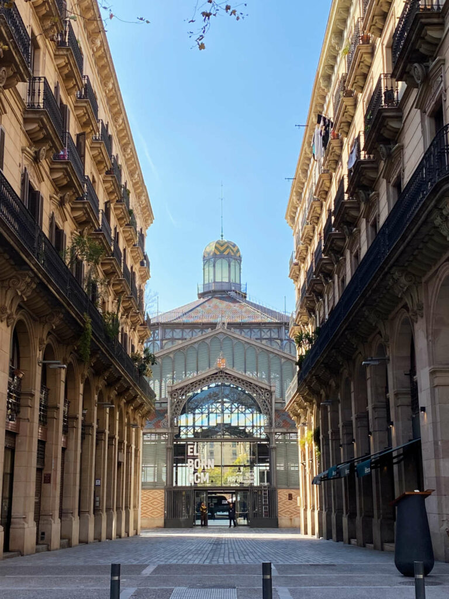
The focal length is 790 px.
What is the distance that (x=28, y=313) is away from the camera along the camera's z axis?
72.4ft

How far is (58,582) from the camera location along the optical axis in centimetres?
1371

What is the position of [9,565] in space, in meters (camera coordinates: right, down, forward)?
(-4.73, 5.86, 17.34)

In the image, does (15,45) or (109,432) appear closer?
(15,45)

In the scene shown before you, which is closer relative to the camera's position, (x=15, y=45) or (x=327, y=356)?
(x=15, y=45)

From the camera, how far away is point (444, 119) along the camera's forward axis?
709 inches

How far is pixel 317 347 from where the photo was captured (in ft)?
115

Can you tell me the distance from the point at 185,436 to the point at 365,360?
104 feet

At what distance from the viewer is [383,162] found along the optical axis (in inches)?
957

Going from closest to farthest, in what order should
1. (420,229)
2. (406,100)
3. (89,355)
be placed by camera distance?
(420,229) < (406,100) < (89,355)

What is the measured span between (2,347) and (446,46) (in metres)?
12.7

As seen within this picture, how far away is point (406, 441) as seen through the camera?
2241 centimetres

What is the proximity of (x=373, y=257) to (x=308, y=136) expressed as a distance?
20.4 meters

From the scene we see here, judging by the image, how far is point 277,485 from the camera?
2158 inches

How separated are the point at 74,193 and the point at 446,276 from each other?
14.5 m

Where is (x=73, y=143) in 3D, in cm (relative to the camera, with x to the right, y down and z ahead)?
(-555, -575, 2903)

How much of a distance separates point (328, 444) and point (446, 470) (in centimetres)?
1864

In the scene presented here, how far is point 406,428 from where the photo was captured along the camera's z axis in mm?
22531

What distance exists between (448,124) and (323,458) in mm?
24091

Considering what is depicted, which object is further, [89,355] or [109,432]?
[109,432]

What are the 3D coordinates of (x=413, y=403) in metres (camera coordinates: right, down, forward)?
(5.38, 2.98, 22.44)

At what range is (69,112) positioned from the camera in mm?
28891

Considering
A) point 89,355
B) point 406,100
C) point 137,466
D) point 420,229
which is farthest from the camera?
point 137,466
